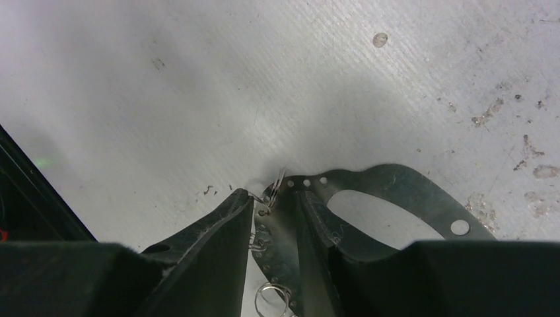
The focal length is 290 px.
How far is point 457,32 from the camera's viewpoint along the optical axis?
0.130 metres

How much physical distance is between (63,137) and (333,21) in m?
0.202

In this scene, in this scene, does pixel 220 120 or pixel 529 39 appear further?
pixel 220 120

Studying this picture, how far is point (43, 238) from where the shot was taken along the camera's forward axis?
223 millimetres

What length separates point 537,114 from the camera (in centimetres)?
12.9

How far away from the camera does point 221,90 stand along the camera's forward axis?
166 millimetres

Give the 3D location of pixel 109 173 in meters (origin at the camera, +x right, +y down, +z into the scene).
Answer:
(-0.119, 0.011, 0.202)

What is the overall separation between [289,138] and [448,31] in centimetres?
9.2

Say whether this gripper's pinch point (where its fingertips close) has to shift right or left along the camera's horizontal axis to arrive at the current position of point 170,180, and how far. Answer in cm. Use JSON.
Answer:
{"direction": "left", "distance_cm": 6.9}

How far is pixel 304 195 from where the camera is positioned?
125 millimetres

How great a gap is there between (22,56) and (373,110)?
0.783ft

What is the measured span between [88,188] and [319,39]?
19.4 cm

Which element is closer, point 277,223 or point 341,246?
point 341,246

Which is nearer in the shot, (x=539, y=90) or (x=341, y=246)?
(x=341, y=246)

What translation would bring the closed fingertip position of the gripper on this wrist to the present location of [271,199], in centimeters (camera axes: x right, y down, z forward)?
(-0.1, 0.7, 2.4)

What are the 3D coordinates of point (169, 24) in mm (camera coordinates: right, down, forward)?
(-63, -77, 165)

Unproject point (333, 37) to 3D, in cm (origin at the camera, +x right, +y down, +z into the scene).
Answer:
(2.8, -6.0, 14.4)

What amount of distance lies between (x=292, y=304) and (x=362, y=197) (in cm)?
8.8

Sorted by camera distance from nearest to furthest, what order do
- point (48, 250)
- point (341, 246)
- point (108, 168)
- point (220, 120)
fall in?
point (48, 250)
point (341, 246)
point (220, 120)
point (108, 168)

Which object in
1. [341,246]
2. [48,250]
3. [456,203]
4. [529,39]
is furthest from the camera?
[456,203]

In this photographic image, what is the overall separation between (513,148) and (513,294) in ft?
0.450

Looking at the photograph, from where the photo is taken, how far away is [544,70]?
0.125m

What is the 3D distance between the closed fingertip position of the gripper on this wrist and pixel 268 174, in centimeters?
2.3

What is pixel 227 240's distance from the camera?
8.8 cm

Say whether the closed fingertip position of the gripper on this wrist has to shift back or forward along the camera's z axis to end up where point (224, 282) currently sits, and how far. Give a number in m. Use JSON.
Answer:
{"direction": "back", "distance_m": 0.066}

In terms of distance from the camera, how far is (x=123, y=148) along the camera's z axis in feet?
0.637

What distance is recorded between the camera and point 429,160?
14.6 cm
